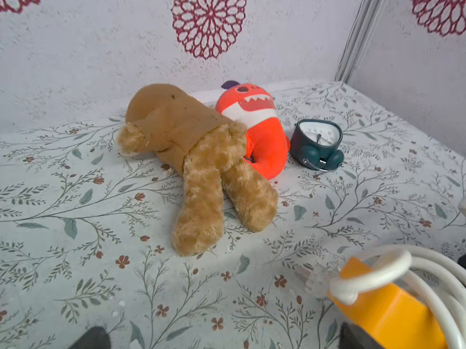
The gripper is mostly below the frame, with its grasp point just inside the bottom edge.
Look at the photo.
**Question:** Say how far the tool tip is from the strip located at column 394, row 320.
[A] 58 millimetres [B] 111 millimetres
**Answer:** B

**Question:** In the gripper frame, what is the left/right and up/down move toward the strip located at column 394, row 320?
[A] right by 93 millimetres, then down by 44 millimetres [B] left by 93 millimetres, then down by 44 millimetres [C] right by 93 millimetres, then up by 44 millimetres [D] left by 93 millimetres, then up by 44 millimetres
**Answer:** A

